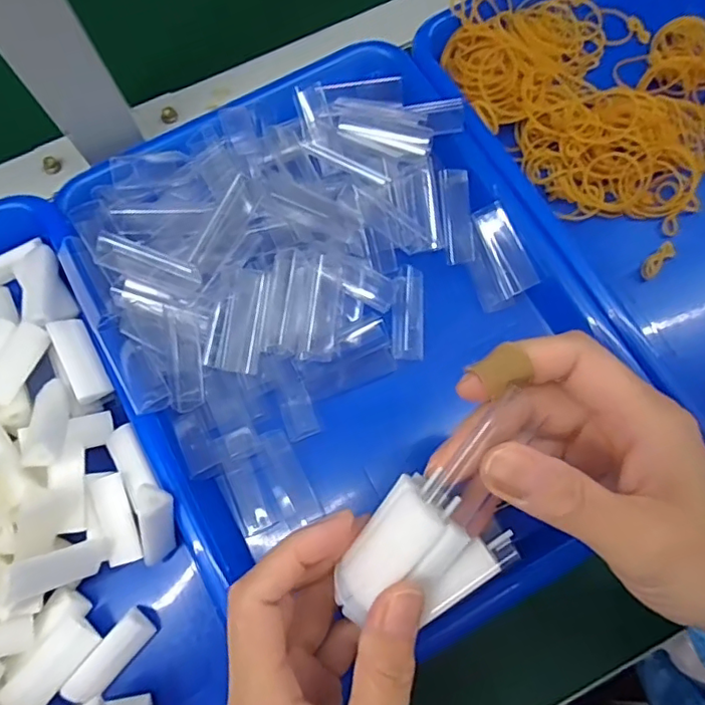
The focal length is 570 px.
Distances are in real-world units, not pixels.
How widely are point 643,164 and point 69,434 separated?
0.36 meters

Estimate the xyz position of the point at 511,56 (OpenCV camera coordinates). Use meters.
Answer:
(0.101, -0.188, 0.365)

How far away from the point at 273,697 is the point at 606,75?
0.40 metres

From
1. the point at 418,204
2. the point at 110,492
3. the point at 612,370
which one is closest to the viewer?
the point at 612,370

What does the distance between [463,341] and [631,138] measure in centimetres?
16.0

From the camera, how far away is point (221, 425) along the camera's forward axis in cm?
31.1

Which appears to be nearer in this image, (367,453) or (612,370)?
(612,370)

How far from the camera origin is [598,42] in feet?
1.28

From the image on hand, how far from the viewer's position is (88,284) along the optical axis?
314 mm

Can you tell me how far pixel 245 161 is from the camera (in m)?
0.33

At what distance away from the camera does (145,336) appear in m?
0.31

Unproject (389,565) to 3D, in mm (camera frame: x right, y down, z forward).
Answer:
(14, 82, 220)

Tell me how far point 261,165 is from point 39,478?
0.686 feet

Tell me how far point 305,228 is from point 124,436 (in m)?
0.15

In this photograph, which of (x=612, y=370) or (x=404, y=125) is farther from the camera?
(x=404, y=125)

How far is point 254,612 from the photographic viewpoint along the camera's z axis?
20.6cm

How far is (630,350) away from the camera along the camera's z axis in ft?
1.02

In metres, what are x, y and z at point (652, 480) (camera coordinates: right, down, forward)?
(0.106, 0.045, 0.203)

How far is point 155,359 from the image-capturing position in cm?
30.7

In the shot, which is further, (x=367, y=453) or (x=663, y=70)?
(x=663, y=70)

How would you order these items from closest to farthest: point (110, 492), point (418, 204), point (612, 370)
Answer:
point (612, 370) → point (110, 492) → point (418, 204)

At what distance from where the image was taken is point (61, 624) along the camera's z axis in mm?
285

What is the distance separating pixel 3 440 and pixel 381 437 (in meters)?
0.20
